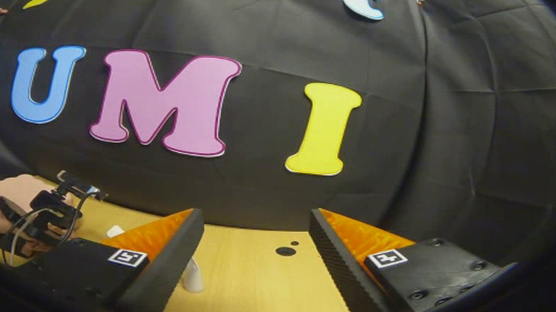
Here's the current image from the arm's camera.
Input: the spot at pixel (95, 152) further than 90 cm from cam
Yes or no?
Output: no
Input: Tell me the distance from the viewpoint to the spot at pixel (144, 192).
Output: 52.2 cm
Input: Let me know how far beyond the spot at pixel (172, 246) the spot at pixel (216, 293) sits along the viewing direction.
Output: 26.6 cm
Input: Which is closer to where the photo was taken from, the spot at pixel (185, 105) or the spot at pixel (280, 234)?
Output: the spot at pixel (185, 105)
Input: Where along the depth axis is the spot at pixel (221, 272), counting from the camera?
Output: 43.5 cm
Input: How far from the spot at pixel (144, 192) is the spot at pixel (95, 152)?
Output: 20.3 cm
